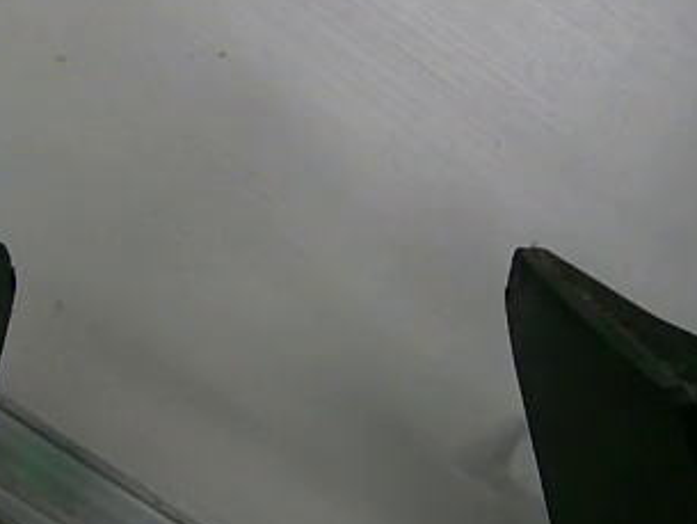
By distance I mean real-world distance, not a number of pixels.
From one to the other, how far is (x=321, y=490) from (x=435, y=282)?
0.105m

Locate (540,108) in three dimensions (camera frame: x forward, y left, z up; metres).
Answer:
(0.386, -0.082, 0.066)

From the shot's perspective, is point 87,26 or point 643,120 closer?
point 87,26

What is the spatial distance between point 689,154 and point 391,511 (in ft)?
0.667

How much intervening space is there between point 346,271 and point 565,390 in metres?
0.268

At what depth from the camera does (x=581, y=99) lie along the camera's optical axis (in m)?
0.387

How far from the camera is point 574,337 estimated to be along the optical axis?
0.394 feet

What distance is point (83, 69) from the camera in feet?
1.191

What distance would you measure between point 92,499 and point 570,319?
0.326m

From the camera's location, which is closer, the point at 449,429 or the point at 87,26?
the point at 87,26

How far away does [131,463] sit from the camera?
15.62 inches

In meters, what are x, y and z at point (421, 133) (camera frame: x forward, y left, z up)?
(0.383, -0.031, 0.055)

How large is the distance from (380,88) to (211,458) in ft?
0.579

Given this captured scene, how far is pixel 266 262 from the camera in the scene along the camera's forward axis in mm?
386

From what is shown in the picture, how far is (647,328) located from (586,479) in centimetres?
2.2

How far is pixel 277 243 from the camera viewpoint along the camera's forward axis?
385 mm

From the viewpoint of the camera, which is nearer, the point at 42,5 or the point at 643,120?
the point at 42,5

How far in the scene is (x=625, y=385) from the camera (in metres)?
0.103

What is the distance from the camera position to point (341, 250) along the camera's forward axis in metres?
0.388

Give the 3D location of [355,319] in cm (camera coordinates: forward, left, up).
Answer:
(39.5, -0.3, -2.4)

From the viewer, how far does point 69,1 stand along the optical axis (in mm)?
357
